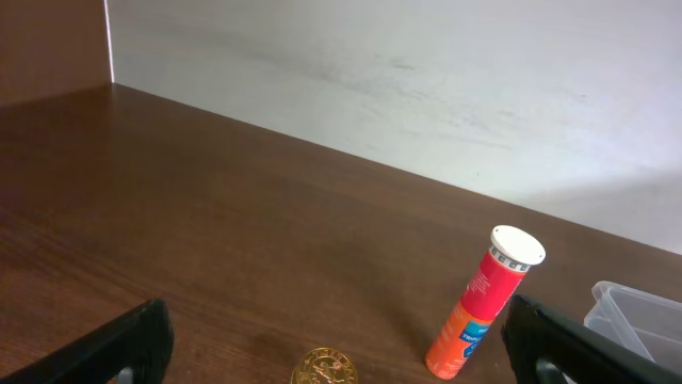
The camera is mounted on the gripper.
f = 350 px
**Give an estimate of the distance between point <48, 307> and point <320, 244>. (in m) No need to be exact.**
0.24m.

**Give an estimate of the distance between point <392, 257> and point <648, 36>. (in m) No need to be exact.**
0.47m.

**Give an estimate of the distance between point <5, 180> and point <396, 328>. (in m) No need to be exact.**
0.43m.

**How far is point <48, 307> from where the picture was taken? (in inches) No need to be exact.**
10in.

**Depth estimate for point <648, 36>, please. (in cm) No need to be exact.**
47cm.

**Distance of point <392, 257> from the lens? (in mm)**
403mm.

